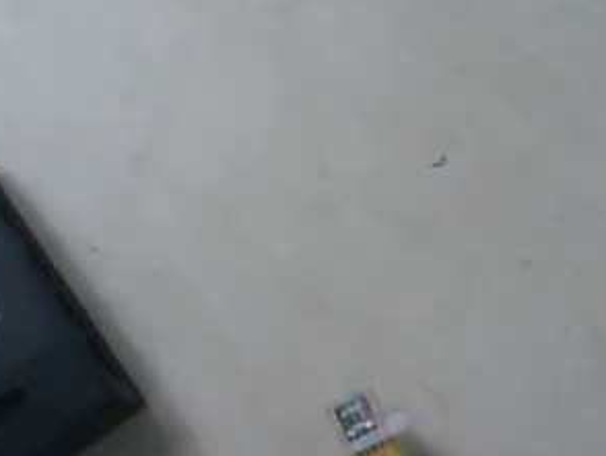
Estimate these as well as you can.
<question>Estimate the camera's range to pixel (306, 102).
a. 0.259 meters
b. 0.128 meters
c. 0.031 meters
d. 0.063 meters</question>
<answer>a.</answer>
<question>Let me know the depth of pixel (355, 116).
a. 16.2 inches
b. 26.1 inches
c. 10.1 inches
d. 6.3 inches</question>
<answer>c.</answer>
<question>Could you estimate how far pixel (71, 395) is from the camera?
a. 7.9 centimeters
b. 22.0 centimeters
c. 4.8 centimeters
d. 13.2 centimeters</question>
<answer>b.</answer>
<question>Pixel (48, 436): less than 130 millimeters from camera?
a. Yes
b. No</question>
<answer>b.</answer>
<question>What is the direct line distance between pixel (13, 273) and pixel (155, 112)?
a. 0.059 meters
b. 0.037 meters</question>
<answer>a.</answer>
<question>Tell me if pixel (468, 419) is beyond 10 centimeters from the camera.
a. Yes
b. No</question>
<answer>a.</answer>
